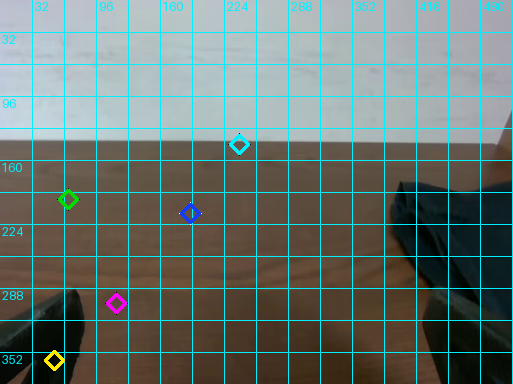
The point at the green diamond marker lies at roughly 432 mm from the camera.
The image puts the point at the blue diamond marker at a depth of 422 mm.
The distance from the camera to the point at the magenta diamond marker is 301 mm.
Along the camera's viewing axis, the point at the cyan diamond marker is 607 mm out.
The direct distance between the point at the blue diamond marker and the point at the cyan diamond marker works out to 221 mm.
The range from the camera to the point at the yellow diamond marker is 83 mm.
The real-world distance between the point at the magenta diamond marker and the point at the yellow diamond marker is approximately 237 mm.
